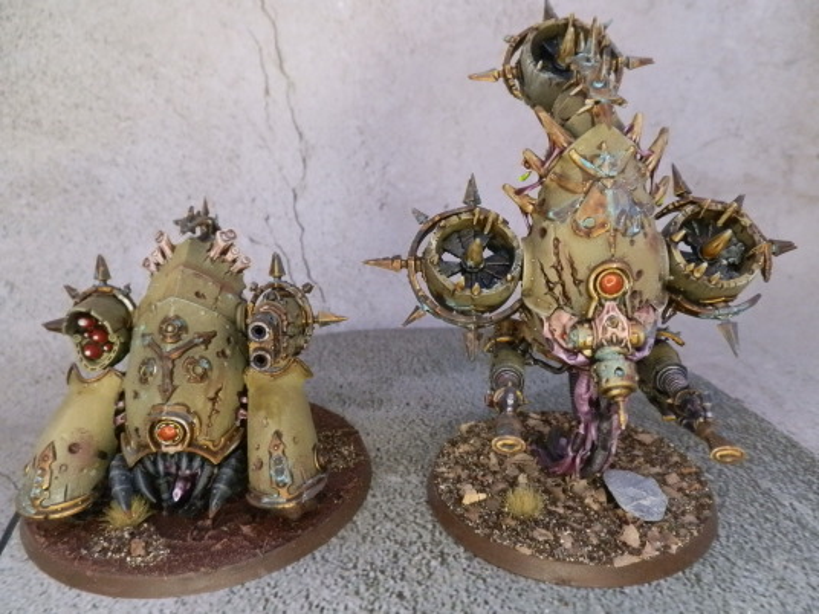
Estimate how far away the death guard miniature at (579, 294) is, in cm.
13.5
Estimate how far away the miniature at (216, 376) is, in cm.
14.8
